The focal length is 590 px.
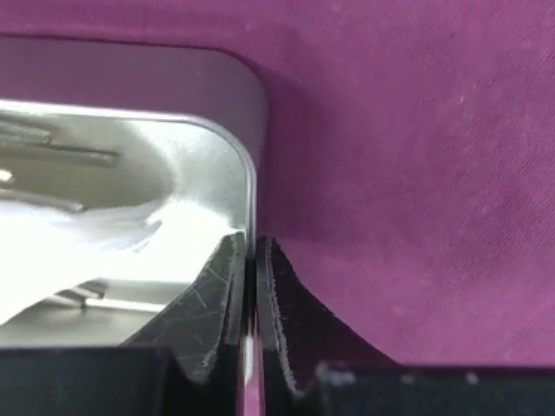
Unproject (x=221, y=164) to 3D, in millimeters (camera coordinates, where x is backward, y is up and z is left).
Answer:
(-140, 10, 13)

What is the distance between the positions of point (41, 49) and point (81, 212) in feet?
0.139

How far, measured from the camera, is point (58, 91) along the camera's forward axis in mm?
114

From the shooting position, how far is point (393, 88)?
127 millimetres

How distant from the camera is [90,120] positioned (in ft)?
0.445

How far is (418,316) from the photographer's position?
0.170 m

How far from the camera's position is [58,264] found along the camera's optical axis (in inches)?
5.95

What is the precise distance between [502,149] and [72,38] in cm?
10.0

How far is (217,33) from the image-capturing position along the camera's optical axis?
124mm

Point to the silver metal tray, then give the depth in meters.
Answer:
(66,69), 0.120 meters

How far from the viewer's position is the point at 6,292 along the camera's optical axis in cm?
15.8

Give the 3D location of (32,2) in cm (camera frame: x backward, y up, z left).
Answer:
(-12.4, 4.5, 5.4)

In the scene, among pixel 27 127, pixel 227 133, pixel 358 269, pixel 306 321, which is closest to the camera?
pixel 306 321

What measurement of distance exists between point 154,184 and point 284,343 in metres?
0.077

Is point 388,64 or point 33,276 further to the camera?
point 33,276

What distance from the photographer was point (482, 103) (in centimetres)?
12.7

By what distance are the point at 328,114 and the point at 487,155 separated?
3.7cm

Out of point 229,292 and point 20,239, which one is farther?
point 20,239
